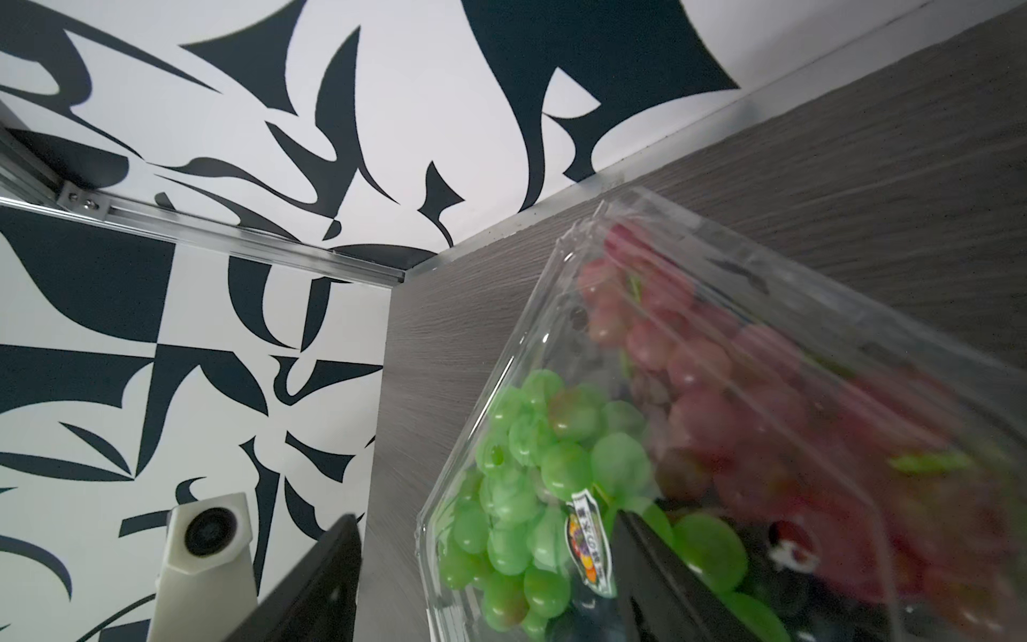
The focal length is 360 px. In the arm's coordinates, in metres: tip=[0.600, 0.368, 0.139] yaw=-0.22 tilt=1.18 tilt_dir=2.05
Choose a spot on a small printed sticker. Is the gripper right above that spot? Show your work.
Small printed sticker: at (588, 533)
Where the gripper would land: (497, 528)
Offset right in the picture ≈ 0.001 m
Offset up in the picture ≈ -0.004 m
Picture right, in the arm's axes = (cos(yaw), sin(yaw)) = (cos(-0.22), sin(-0.22)) = (0.976, -0.218)
Picture up, in the arm's axes = (-sin(yaw), cos(yaw)) = (0.218, 0.976)
Move = offset right × picture right + offset up × picture up = 0.001 × (0.976, -0.218) + (-0.004) × (0.218, 0.976) = (0.000, -0.004) m
Goal = tip + move = (0.600, 0.368) + (0.000, -0.004) = (0.600, 0.364) m
Distance to move = √(0.000² + (-0.004)²) = 0.004 m
Lined up (within 0.02 m)? 0.004 < 0.02, so yes
